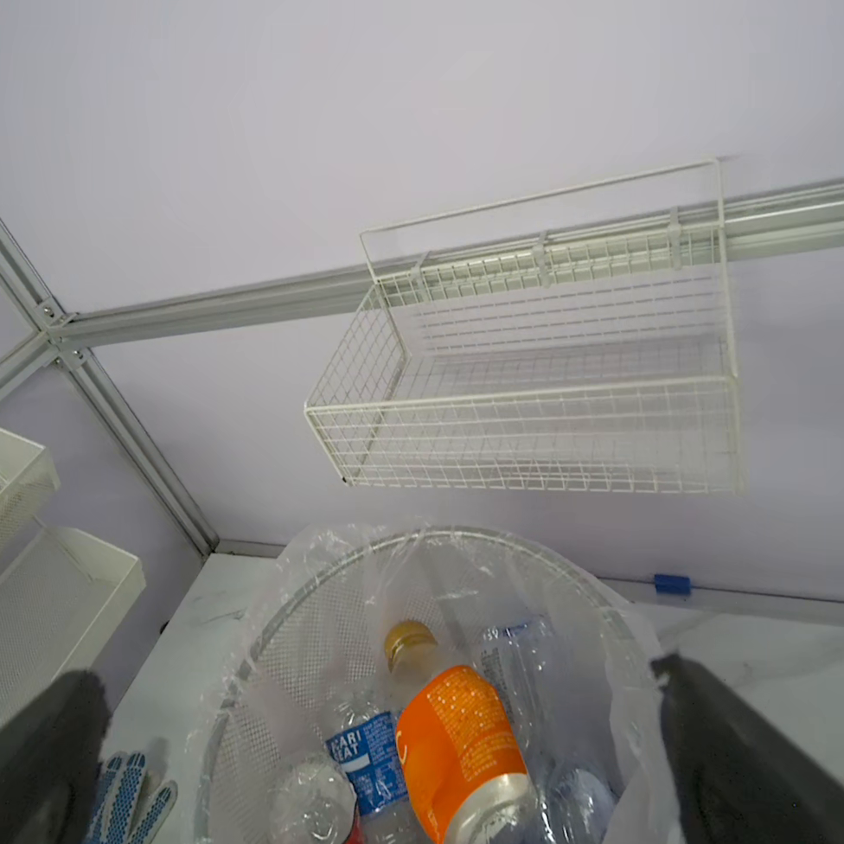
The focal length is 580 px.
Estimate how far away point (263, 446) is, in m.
0.77
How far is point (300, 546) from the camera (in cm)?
42.4
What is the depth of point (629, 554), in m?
0.63
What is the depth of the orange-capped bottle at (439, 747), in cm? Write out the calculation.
Physical span ≈ 7.4 cm
Edges: (400, 761), (509, 723)
Span in pixels = √((509 − 400)² + (761 − 723)²) = 115 px
Depth = focal length × physical span ÷ span in pixels = 580 × 7.4 ÷ 115 = 37.3 cm
